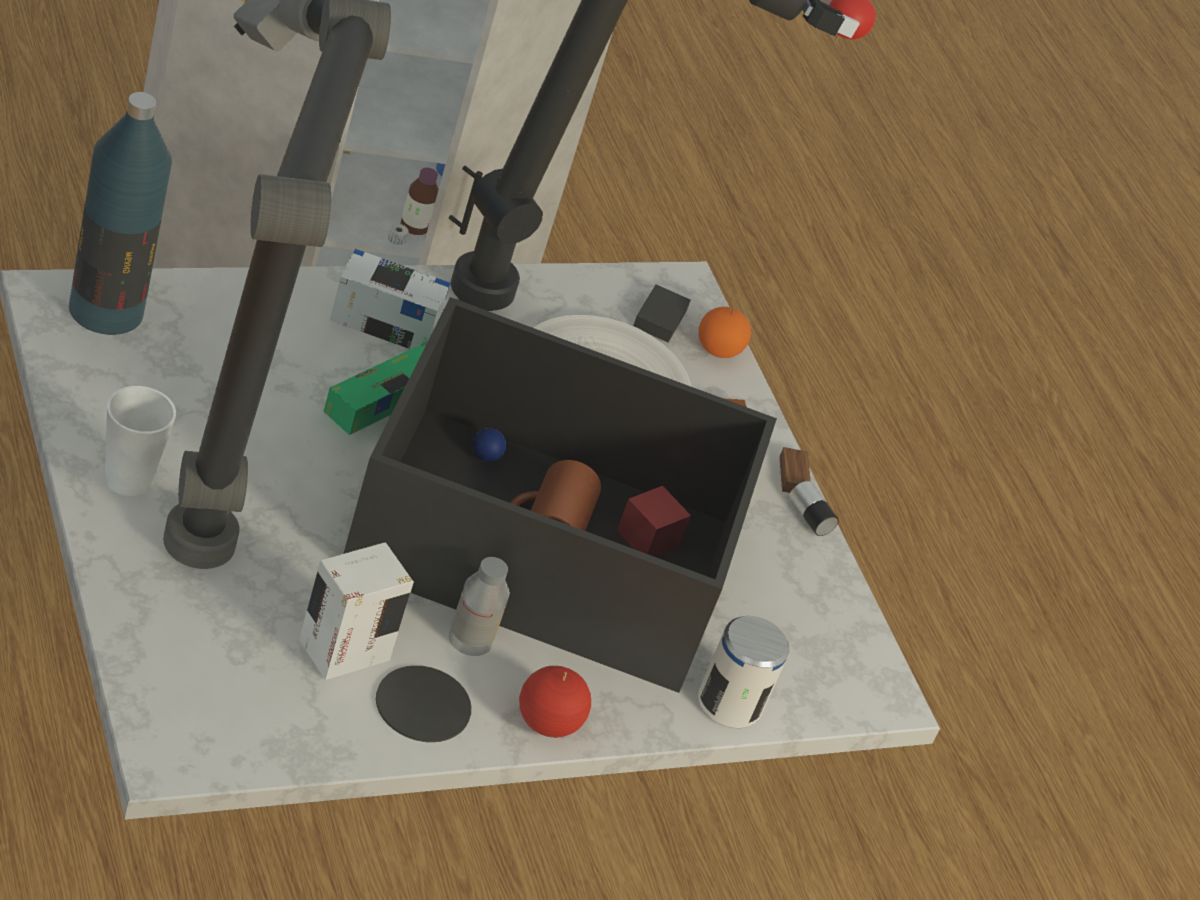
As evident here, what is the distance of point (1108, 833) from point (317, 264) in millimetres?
1658

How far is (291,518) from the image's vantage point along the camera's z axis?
2.98m

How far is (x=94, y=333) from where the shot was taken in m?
3.11

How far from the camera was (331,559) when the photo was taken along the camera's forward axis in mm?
2771

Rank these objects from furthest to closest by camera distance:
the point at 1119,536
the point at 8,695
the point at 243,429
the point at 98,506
the point at 1119,536 → the point at 8,695 → the point at 98,506 → the point at 243,429

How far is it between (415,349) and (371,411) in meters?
0.12

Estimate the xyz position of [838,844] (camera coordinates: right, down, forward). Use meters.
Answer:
(0.359, 0.593, 4.006)

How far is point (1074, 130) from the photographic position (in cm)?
561.3

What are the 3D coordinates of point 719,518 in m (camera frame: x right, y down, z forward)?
(0.141, 0.081, 3.152)

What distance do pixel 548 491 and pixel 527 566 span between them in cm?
17.1

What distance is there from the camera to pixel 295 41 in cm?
392.7

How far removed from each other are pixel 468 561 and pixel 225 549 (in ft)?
0.86

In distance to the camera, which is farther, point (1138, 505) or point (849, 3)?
point (1138, 505)

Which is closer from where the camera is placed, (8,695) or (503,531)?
(503,531)

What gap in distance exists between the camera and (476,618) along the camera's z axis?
2.86 meters

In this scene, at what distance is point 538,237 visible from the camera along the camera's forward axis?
4.39 meters

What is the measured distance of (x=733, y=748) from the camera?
9.521ft
